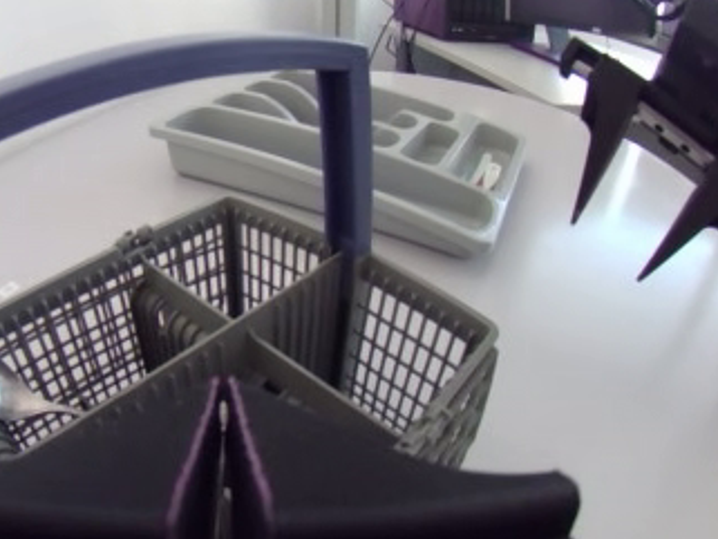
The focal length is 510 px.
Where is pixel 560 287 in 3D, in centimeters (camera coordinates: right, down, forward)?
(17.5, 1.5, 41.3)

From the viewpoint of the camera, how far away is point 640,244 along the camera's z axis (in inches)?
19.30

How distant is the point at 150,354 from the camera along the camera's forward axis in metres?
0.223

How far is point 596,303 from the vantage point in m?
0.400

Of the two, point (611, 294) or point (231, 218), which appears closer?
point (231, 218)

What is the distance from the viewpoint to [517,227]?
48.6 centimetres

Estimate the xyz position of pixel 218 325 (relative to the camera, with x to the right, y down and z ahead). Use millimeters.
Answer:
(-56, 23, 196)

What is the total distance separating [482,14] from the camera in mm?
1264

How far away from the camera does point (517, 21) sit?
1107mm

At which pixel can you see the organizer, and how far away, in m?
(356, 135), 0.178 m

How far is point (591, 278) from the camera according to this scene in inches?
16.93

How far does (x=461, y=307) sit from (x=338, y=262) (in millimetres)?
55

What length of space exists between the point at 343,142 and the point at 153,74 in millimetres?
90

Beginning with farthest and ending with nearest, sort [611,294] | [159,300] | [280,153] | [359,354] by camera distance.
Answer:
[280,153] → [611,294] → [359,354] → [159,300]

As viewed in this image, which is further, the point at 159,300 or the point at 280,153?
the point at 280,153

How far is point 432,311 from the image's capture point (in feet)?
0.667

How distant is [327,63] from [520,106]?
2.572ft

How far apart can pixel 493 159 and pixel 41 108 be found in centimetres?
57.8
